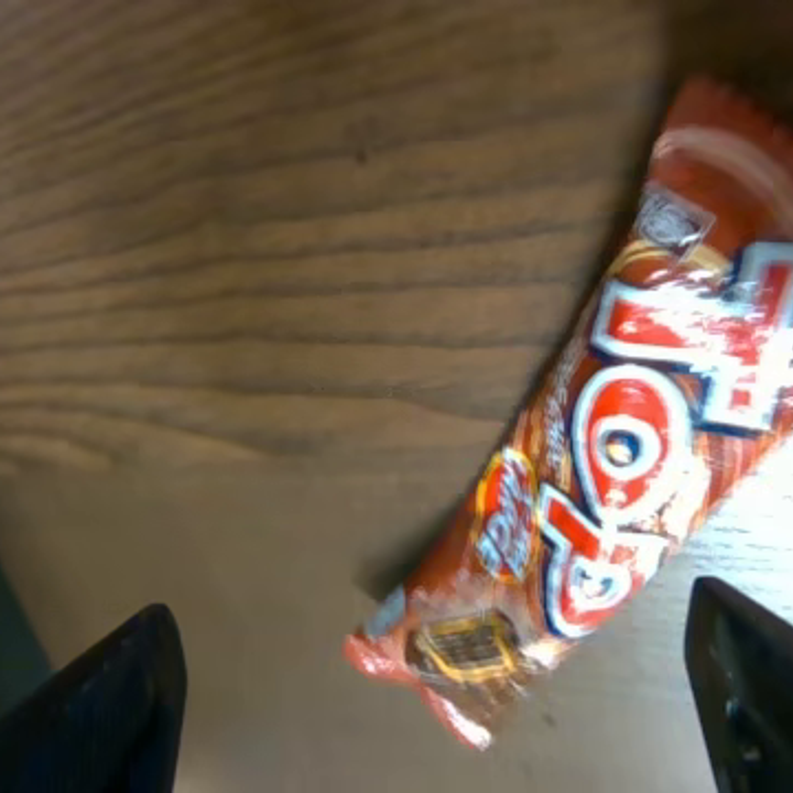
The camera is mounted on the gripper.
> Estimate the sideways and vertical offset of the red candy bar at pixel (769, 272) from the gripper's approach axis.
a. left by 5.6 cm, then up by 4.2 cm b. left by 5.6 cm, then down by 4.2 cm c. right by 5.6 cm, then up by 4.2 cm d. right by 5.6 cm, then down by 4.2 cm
c.
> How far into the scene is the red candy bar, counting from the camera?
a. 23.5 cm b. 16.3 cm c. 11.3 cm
c.
